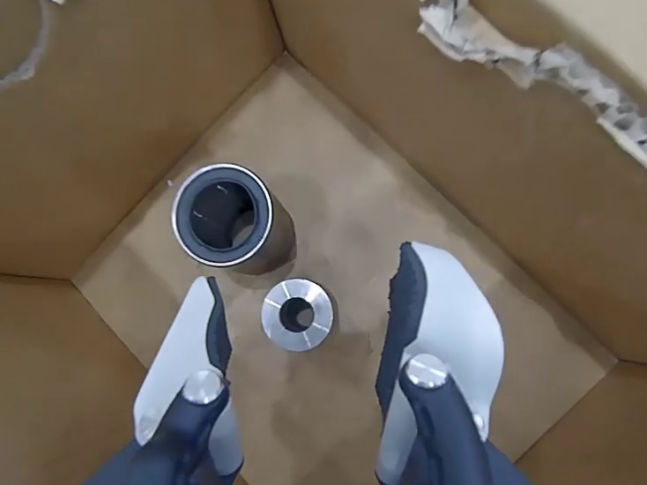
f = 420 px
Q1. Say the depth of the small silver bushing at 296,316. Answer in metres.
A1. 0.229 metres.

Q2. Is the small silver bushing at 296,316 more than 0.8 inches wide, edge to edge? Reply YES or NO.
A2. YES.

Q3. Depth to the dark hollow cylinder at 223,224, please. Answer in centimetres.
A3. 23.1 centimetres.

